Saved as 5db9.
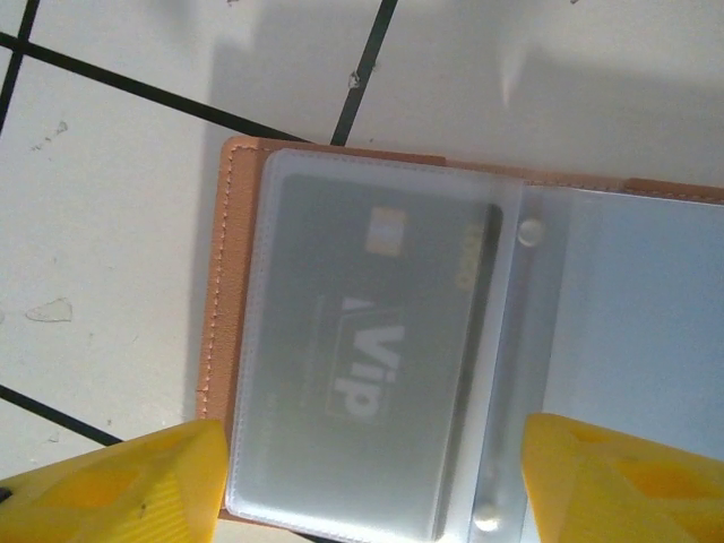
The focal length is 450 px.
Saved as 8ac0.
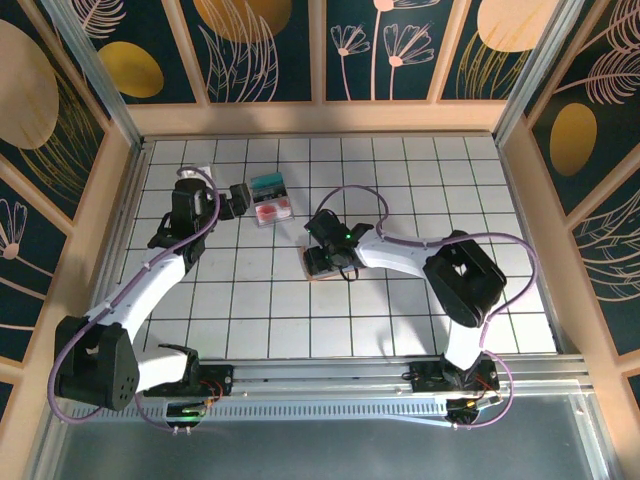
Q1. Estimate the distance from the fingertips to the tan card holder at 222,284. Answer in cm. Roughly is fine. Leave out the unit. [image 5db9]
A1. 6

